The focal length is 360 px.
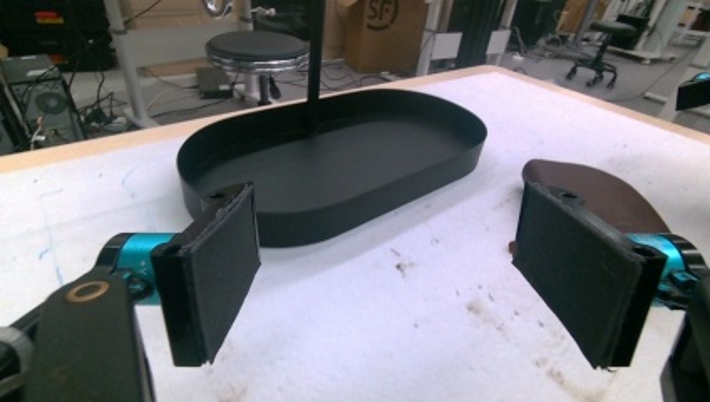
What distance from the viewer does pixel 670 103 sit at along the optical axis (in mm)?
2204

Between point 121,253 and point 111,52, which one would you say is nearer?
point 121,253

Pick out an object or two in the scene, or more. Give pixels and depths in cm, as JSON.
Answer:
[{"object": "tray wall", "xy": [277, 226], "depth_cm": 23.3}, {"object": "pouch", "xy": [605, 188], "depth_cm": 30.0}]

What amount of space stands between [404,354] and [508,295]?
8.3 cm

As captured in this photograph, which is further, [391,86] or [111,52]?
[111,52]

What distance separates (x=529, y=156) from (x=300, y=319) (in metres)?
0.311

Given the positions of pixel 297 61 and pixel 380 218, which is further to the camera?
pixel 297 61

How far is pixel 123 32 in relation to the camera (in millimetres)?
1415

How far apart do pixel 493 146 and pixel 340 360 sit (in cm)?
30.6

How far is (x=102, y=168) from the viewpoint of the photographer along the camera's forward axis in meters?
0.300

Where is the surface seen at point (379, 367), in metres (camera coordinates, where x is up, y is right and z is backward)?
(-0.084, 0.012, -0.183)

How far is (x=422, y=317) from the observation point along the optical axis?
0.209 meters

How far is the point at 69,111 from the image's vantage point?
1.298m

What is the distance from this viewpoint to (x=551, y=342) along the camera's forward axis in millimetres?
203

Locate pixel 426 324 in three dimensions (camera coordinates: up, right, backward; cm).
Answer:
(-7.0, 4.0, -20.6)

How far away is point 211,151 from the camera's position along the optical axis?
1.039 ft

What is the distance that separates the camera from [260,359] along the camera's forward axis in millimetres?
180

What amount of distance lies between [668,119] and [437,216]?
2731 mm
